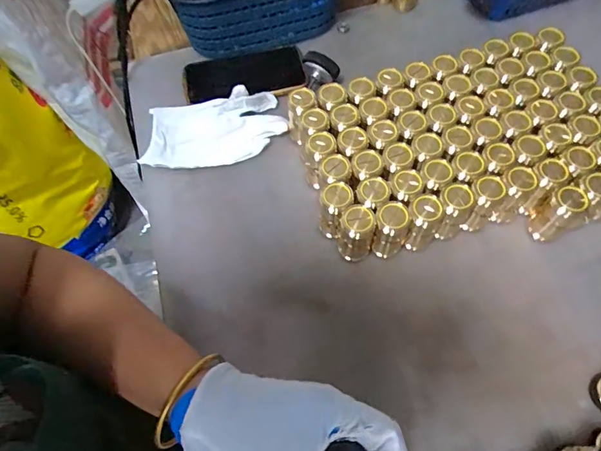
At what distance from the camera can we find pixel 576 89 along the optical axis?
1.509ft

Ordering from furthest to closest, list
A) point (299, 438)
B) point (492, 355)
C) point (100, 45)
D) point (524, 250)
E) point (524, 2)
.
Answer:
point (100, 45) > point (524, 2) > point (524, 250) > point (492, 355) > point (299, 438)

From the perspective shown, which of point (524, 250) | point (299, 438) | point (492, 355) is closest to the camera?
point (299, 438)

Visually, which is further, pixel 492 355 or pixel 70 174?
pixel 70 174

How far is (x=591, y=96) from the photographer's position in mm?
455

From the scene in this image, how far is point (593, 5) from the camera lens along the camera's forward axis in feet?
1.965

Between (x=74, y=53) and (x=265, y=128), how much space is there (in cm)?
41.5

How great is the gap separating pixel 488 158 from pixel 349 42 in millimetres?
281

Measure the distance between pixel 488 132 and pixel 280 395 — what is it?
0.336m

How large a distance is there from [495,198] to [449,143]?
0.072 m

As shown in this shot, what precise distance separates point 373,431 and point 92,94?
0.720 meters

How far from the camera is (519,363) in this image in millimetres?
395

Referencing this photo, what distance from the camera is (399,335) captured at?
413 millimetres

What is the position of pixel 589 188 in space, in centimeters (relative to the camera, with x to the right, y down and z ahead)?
(26.6, -3.4, 40.3)

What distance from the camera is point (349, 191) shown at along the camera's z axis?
41.4 centimetres

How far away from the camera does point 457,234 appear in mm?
450

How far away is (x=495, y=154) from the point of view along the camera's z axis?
0.422m

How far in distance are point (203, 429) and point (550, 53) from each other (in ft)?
1.685

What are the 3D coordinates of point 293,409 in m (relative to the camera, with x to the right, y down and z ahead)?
(-0.004, 0.100, 0.238)

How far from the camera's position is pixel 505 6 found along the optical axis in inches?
22.40

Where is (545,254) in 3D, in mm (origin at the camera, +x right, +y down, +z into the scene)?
(246, 29, 441)

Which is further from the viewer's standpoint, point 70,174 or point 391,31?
point 70,174

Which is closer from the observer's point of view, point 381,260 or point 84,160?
point 381,260
